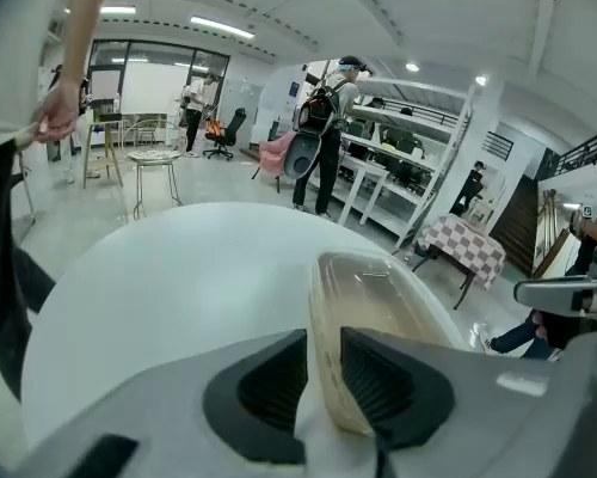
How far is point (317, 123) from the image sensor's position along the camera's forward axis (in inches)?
79.62

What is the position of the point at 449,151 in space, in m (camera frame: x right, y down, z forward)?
(2.072, -1.253, 1.848)

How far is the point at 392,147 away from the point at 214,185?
3.12 m

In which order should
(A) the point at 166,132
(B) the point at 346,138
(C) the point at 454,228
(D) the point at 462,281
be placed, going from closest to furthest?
(C) the point at 454,228 → (D) the point at 462,281 → (B) the point at 346,138 → (A) the point at 166,132

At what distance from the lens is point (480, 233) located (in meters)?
1.47

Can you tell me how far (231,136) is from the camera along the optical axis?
14.482 ft

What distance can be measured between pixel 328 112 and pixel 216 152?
12.627ft

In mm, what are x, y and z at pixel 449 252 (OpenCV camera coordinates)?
(1755, 164, 1675)

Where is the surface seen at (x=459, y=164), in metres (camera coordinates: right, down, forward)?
(2.748, -1.328, 2.272)

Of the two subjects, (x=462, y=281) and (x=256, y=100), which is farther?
(x=256, y=100)

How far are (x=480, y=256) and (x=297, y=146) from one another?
254.2cm

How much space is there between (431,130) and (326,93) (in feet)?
6.13

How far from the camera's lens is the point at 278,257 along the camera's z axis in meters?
0.36

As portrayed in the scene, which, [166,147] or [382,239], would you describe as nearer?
[382,239]

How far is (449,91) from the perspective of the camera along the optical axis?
5.396ft

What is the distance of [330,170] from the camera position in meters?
2.28

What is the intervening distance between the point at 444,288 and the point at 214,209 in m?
2.90

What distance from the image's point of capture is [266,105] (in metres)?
5.88

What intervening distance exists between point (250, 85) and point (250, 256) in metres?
7.27

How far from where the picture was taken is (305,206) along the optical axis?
3.03 m

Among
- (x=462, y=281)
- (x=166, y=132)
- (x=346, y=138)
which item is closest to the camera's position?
(x=462, y=281)

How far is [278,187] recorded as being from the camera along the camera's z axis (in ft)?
11.07

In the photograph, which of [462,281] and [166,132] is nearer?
[462,281]
